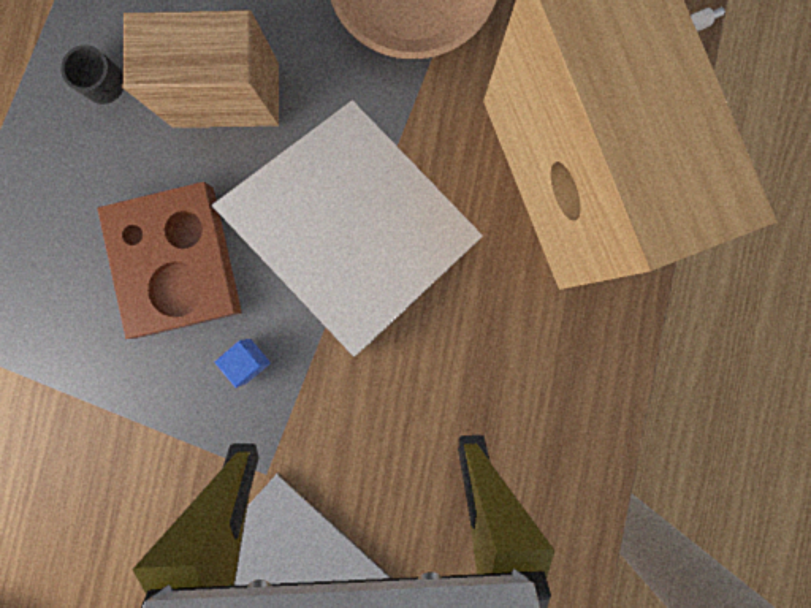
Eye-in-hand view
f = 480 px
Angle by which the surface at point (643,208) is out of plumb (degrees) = 90 deg
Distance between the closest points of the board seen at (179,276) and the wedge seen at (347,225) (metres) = 0.007 m
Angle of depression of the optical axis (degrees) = 88 deg
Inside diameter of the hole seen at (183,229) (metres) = 0.026 m
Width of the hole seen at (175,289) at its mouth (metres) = 0.038 m
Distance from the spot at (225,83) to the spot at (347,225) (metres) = 0.110 m
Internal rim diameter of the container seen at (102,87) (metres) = 0.027 m
